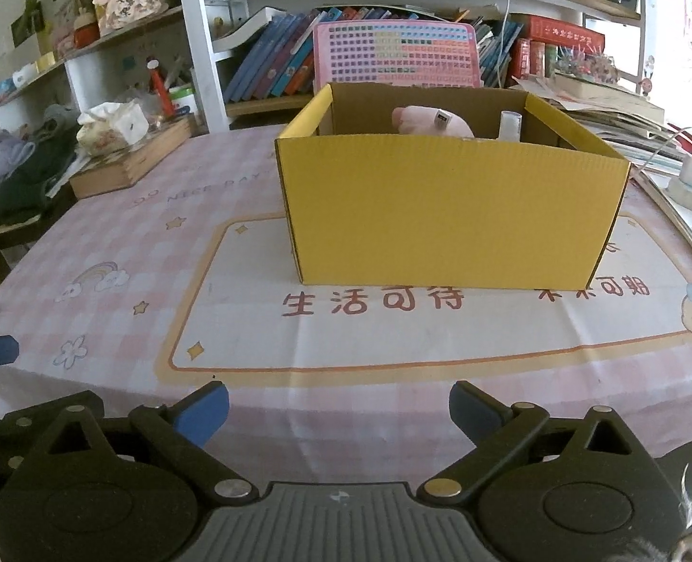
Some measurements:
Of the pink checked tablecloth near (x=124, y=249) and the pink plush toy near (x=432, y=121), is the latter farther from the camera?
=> no
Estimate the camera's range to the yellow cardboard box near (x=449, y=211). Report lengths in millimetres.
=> 224
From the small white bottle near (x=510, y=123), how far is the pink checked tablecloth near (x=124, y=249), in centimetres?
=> 40.7
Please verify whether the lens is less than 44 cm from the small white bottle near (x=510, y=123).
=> yes
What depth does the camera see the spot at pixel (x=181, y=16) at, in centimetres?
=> 64.6
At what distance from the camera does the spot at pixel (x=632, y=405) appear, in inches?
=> 7.0
